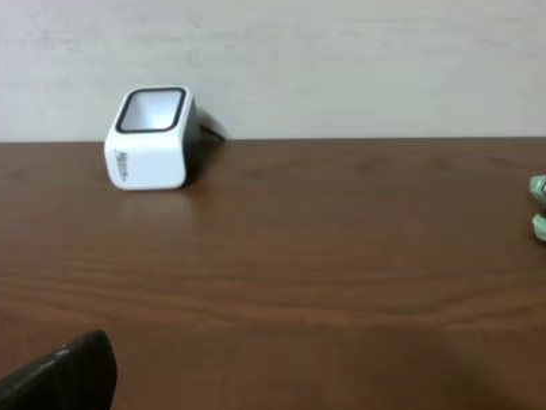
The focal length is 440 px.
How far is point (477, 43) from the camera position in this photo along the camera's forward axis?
524 millimetres

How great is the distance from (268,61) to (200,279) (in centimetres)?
31.6

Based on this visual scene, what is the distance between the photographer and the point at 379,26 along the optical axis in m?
0.528

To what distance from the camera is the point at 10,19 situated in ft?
1.983

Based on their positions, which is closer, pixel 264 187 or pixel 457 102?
pixel 264 187

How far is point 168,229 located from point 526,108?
48.4 centimetres

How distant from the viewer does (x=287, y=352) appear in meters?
0.306

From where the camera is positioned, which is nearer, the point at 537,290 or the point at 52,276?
the point at 537,290

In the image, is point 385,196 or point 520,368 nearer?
point 520,368

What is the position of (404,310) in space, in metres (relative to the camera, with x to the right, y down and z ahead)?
(0.101, 0.081, 0.326)

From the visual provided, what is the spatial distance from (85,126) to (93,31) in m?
0.138

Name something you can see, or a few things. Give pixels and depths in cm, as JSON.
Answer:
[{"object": "scanner", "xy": [150, 135], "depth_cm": 50.0}]

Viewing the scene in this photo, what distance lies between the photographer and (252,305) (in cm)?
35.1

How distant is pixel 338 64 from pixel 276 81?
8.5 centimetres

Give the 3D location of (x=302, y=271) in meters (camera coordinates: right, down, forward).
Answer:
(0.026, 0.057, 0.378)

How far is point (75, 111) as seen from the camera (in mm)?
658

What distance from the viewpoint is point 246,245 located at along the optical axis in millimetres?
420

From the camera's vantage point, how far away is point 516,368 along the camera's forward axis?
0.270 meters
